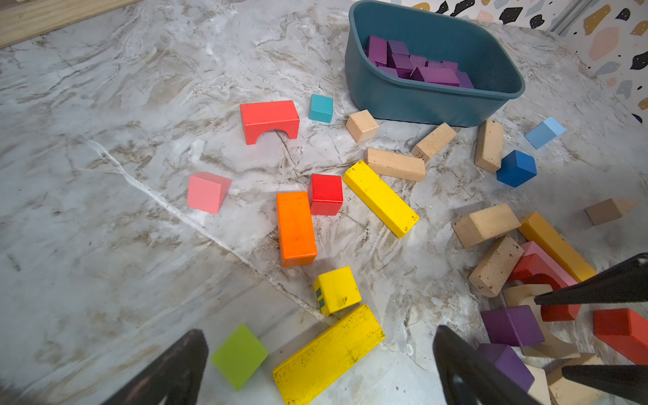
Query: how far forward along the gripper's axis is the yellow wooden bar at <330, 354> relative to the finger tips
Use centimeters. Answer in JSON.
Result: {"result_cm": 4}
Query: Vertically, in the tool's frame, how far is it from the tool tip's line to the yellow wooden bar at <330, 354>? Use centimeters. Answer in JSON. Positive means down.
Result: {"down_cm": 8}
